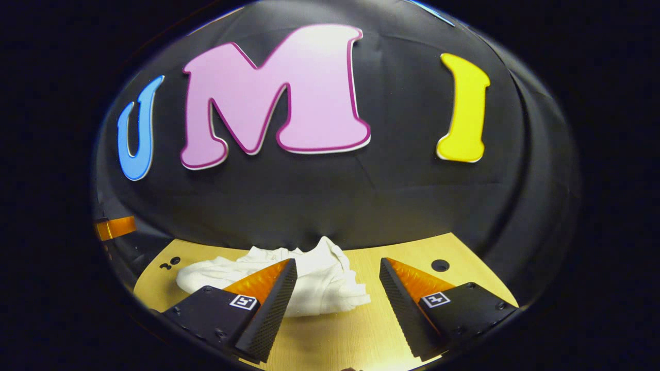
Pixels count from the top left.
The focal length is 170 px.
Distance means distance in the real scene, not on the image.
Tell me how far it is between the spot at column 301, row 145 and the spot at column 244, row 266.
0.40m.

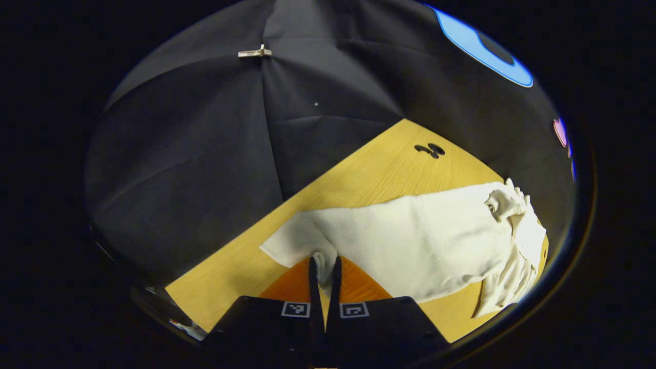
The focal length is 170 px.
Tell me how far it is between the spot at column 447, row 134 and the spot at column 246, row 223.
0.81m.

